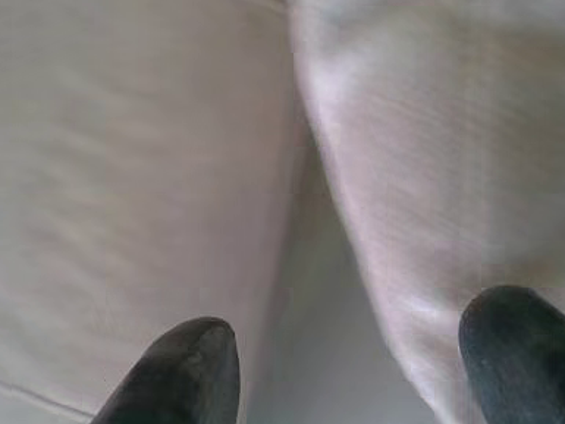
Question: depth from camera for the surface at (261, 213)
[cm]
Answer: 35 centimeters

Question: is the camera less than 20 centimeters away from the surface at (129, 166)
(Y/N)
Answer: N

Question: What's farther from the viewpoint: the surface at (148, 261) or the surface at (517, 147)?
Answer: the surface at (148, 261)

Question: How far are the surface at (129, 166) and the surface at (50, 34) from each other in cm?
Answer: 9 centimeters

Question: What depth would a depth sensor at the camera report for the surface at (561, 316) in cm?
Answer: 8 centimeters

Question: Depth reading at the surface at (50, 34) in cm?
Answer: 35 centimeters

Question: From where this photo was taken, how far away is the surface at (78, 311) in cm?
Answer: 35 centimeters

